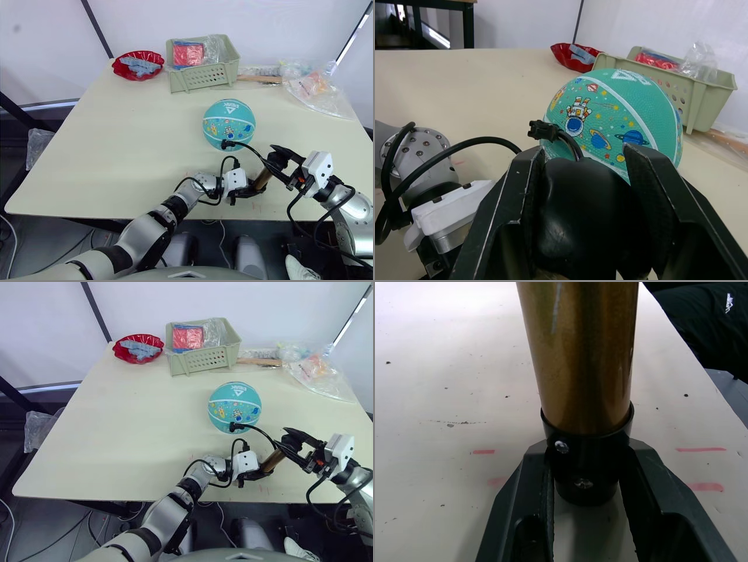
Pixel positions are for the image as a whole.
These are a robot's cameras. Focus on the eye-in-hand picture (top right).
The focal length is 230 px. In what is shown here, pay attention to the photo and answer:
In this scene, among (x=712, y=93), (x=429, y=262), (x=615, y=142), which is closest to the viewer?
(x=429, y=262)

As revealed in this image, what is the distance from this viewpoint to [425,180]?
0.193 metres

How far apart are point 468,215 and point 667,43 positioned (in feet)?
2.630

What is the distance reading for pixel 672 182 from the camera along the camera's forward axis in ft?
0.212

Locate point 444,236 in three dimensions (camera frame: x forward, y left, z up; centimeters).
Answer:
(13.6, 7.1, -5.8)

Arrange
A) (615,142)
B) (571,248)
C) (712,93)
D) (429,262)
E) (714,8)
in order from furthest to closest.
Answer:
(714,8), (712,93), (615,142), (429,262), (571,248)

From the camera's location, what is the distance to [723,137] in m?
0.468

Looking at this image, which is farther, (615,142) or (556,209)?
(615,142)

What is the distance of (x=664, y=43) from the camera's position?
2.433 feet

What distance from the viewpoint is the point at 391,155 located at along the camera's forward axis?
19.1cm

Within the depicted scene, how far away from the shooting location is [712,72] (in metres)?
0.498

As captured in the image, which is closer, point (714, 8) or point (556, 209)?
point (556, 209)

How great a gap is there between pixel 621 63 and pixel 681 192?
1.674 feet

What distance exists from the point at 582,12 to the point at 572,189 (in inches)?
40.83

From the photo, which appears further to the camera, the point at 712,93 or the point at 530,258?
the point at 712,93

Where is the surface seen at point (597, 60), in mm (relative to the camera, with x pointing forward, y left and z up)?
(558, -86, 195)

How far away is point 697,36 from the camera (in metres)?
0.671

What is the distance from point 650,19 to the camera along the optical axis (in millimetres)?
758

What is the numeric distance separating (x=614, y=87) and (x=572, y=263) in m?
0.190

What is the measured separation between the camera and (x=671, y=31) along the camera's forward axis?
719mm

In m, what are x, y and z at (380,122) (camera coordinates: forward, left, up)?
(0.212, 0.172, 0.017)

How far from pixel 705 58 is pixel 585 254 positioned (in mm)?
617

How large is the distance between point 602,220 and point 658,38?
32.81 inches
